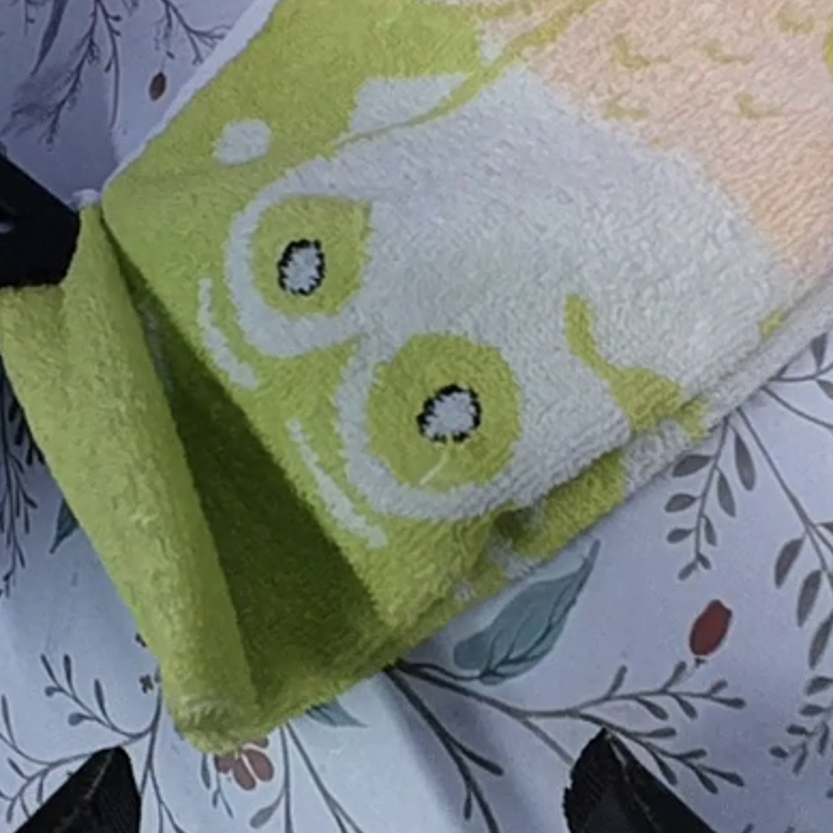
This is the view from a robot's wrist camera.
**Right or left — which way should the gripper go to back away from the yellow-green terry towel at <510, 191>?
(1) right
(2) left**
(2) left

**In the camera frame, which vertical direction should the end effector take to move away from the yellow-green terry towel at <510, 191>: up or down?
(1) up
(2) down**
(2) down

